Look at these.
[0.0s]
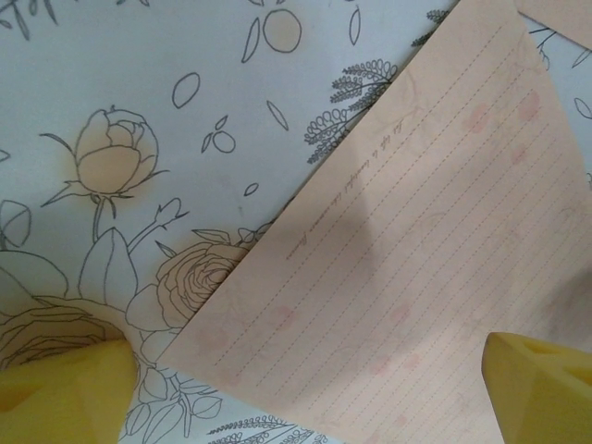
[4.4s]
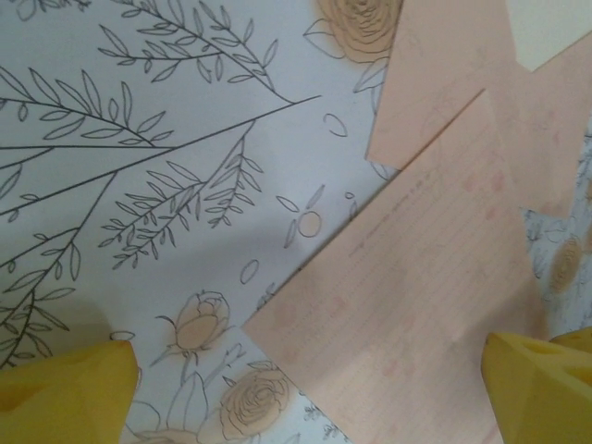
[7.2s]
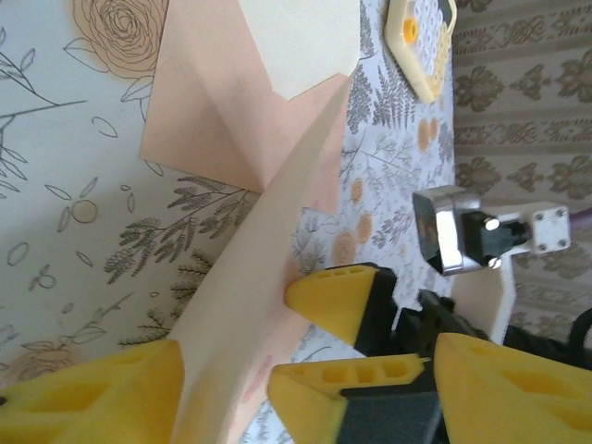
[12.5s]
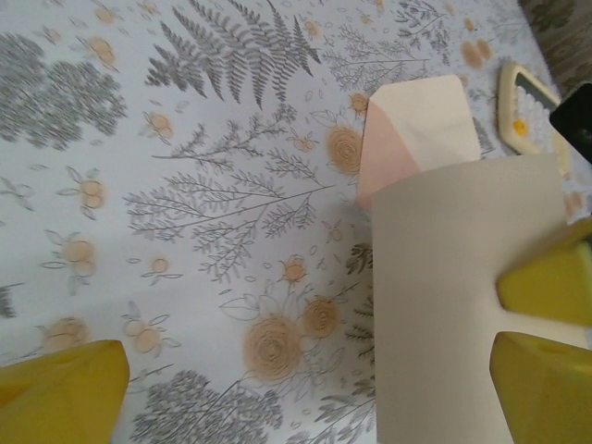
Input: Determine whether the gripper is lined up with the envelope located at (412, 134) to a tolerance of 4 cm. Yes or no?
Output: No.
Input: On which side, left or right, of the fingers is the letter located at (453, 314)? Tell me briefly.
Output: My answer: right.
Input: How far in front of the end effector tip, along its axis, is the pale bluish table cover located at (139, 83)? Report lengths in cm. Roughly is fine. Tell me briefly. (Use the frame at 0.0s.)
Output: The pale bluish table cover located at (139, 83): 1 cm.
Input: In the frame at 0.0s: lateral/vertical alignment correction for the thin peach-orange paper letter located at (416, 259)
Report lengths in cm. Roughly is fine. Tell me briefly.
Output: You'd go 4 cm right and 1 cm up.
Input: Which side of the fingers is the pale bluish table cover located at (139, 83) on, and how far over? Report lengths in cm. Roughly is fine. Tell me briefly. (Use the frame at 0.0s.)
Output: For the pale bluish table cover located at (139, 83): 4 cm left.
